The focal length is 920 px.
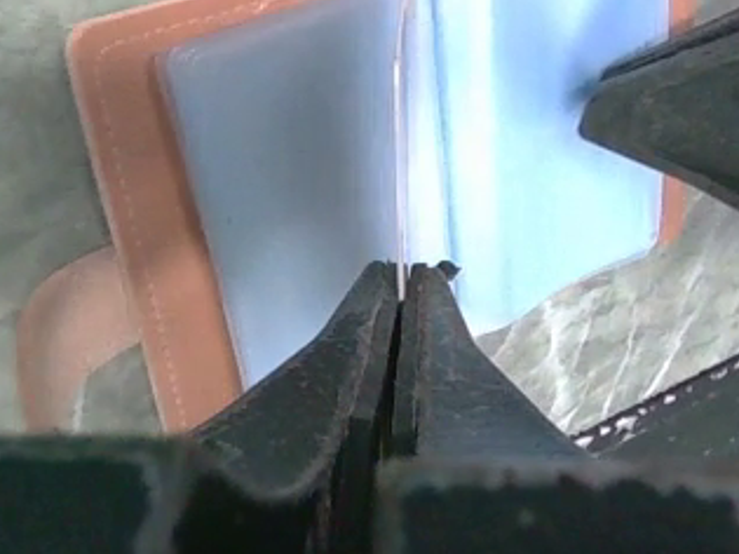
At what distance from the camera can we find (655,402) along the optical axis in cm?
30.9

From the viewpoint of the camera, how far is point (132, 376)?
190mm

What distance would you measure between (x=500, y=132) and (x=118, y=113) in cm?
8.7

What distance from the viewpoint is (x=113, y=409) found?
0.191 m

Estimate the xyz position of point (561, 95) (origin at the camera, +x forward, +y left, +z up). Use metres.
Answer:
(0.214, -0.046, 0.043)

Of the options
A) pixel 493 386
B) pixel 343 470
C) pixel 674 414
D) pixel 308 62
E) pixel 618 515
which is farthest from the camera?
pixel 674 414

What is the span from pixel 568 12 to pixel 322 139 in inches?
2.66

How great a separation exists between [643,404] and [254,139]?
0.602 ft

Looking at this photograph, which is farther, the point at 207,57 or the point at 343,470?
the point at 207,57

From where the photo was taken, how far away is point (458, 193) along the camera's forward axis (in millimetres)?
209

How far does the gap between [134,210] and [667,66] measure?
0.112 metres

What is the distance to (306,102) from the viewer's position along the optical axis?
0.593 ft

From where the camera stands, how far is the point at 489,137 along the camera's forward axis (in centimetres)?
20.6

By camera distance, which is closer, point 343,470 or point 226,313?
point 343,470

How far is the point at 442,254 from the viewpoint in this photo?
21.5 cm

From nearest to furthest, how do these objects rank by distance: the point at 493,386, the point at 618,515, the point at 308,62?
1. the point at 618,515
2. the point at 493,386
3. the point at 308,62

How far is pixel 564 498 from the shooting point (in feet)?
0.110

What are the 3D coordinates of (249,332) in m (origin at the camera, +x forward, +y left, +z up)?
(0.197, 0.025, -0.011)

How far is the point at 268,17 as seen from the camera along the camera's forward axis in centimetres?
17.0

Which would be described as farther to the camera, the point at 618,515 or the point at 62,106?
the point at 62,106

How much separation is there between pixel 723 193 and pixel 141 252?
121 millimetres

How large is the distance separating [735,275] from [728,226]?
0.024 m

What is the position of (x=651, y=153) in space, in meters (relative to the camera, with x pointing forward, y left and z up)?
(0.200, -0.063, 0.027)
